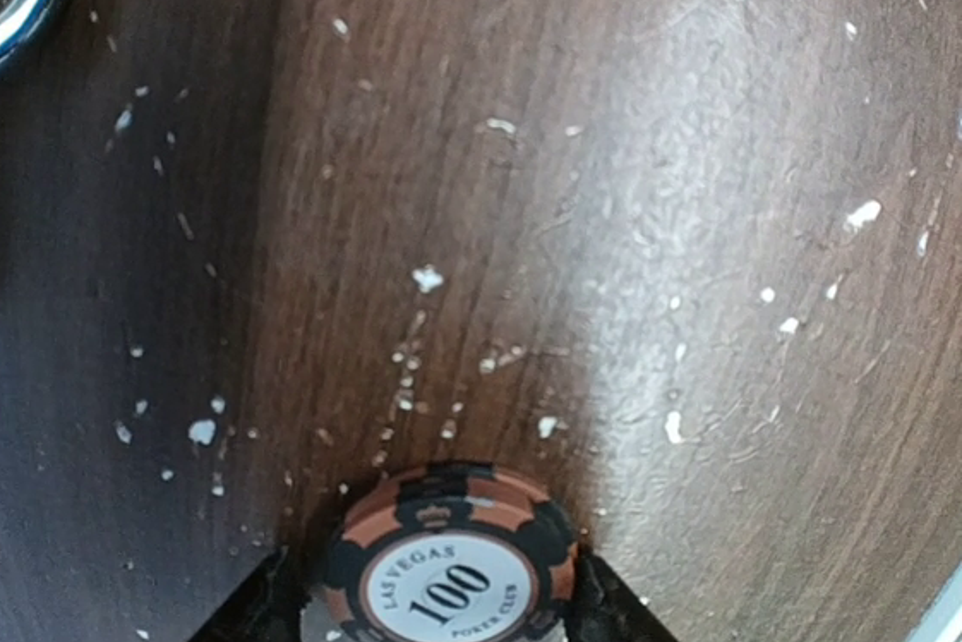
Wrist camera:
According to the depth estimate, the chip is 8 cm from the camera.
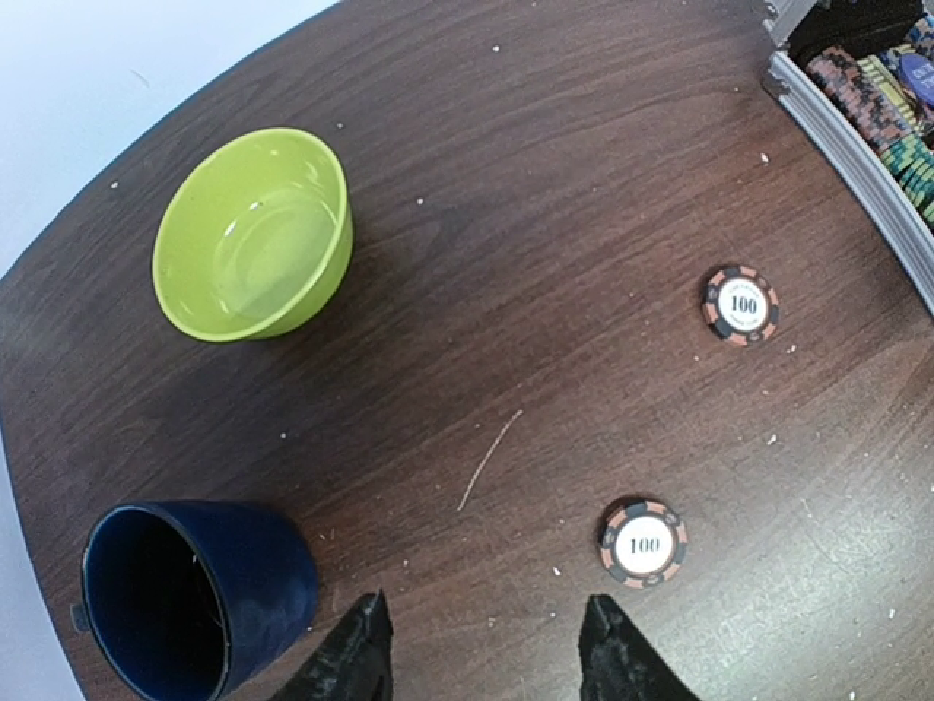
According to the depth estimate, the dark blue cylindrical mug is 22 cm from the camera.
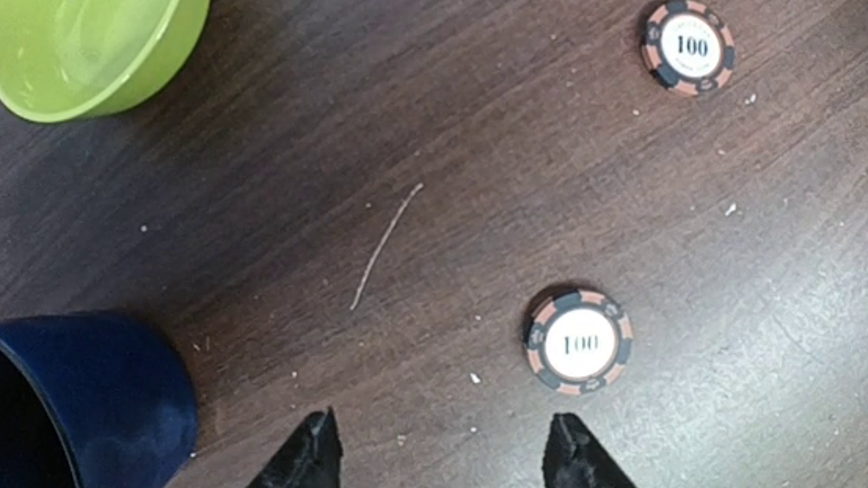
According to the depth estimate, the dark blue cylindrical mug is 11 cm from the camera.
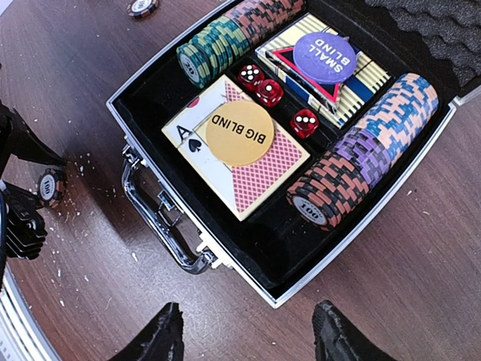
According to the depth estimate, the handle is 17 cm from the camera.
